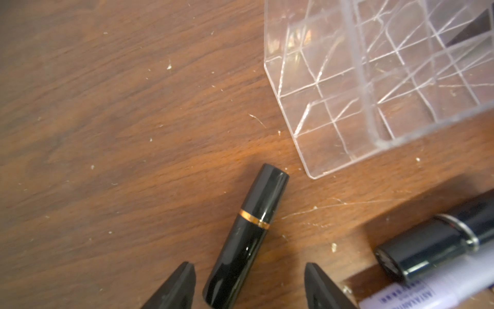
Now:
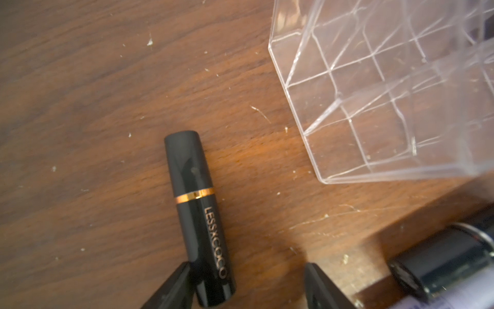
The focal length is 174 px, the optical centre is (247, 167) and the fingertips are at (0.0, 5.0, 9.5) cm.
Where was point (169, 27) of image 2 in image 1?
[184, 54]
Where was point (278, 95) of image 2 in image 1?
[272, 104]
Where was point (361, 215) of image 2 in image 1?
[347, 207]
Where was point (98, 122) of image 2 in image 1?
[127, 130]
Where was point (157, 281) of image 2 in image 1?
[167, 261]
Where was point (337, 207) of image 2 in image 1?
[325, 200]
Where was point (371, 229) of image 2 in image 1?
[358, 220]
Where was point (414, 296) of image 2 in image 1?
[398, 282]
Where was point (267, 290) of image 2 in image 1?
[261, 273]
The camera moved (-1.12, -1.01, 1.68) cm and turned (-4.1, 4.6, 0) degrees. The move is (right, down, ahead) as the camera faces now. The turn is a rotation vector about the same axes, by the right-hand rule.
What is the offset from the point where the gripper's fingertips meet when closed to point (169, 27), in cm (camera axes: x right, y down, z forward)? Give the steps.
Same point in image 1: (184, 54)
Lens distortion: small
Corrected for the turn = (184, 54) rotated by (4.1, -4.6, 0) degrees = (164, 31)
Disparity in x = 164 − 169 = -5 px, too small to triangulate
Estimated depth ≈ 11.5 cm
Right of the camera ≈ -5.1 cm
Down from the camera ≈ -8.7 cm
From the fingertips = (right, down, depth) − fingertips = (-5.1, -8.7, 11.5) − (0.0, 5.0, 9.5) = (-5.1, -13.7, 2.0) cm
Between the fingers? no
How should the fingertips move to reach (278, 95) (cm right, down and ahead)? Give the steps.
Same point in image 1: (272, 104)
Lens distortion: small
Corrected for the turn = (272, 104) rotated by (4.1, -4.6, 0) degrees = (258, 90)
Disparity in x = 258 − 278 = -20 px
Pixels from centre = 258 − 247 = 11 px
Depth = (focal length × move right − pixels from centre × move ahead) ÷ disparity = (174 × (-1.12) − 11 × 1.68) ÷ (-20) = (-194.88 − 18.48) ÷ (-20) = -213.36 ÷ (-20) = 10.7 cm
Right of the camera ≈ 1.9 cm
Down from the camera ≈ -4.2 cm
From the fingertips = (right, down, depth) − fingertips = (1.9, -4.2, 10.7) − (0.0, 5.0, 9.5) = (1.9, -9.2, 1.2) cm
Between the fingers? no
